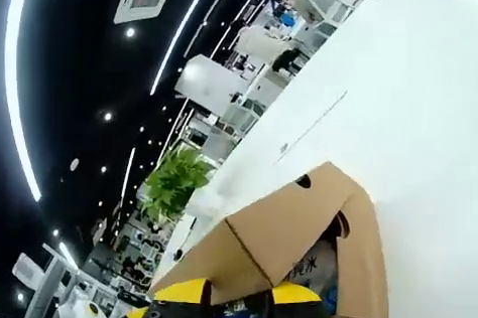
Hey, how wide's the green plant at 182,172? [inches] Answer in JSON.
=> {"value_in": 7.4}
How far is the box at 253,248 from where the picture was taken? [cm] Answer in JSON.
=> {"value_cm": 9.9}
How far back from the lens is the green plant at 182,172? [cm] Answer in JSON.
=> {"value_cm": 84.8}
